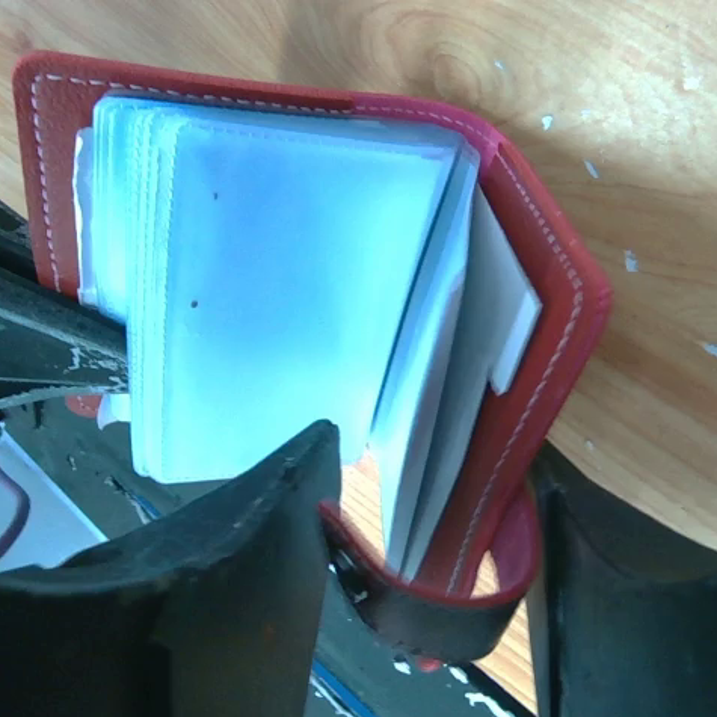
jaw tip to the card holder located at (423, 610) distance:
2.0in
